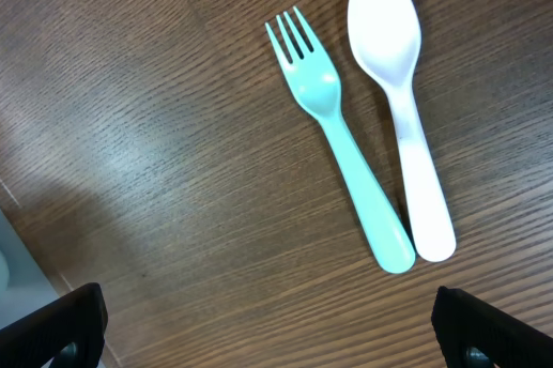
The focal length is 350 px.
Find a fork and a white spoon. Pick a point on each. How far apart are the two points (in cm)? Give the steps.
Fork: at (310, 74), depth: about 18.0 cm
White spoon: at (384, 31), depth: about 16.6 cm
Offset in the image plane: about 3.8 cm
Depth offset = 18.0 - 16.6 = 1.4 cm
Total distance = sqrt(offset in the image plane^2 + depth offset^2) = sqrt(3.8^2 + 1.4^2) = 4.0 cm
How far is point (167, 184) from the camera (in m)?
0.22
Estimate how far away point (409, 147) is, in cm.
18.0
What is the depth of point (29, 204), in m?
0.24
